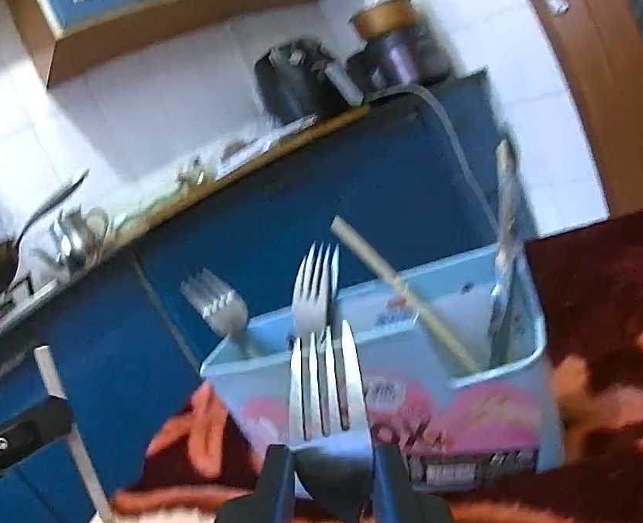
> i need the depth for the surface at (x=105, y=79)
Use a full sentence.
The surface at (x=105, y=79) has a depth from the camera of 125.0 cm.
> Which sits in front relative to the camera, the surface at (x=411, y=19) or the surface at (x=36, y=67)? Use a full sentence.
Of the two, the surface at (x=411, y=19) and the surface at (x=36, y=67), the one nearest the camera is the surface at (x=36, y=67).
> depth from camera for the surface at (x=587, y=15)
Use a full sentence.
The surface at (x=587, y=15) lies at roughly 102.9 cm from the camera.
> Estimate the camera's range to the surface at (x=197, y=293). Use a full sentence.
The depth of the surface at (x=197, y=293) is 33.0 cm.
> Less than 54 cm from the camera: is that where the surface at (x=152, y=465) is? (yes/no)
Yes.
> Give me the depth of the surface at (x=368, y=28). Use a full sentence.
The camera sees the surface at (x=368, y=28) at a depth of 140.6 cm.
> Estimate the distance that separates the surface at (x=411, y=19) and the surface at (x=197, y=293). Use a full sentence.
The direct distance between the surface at (x=411, y=19) and the surface at (x=197, y=293) works out to 136.8 cm.
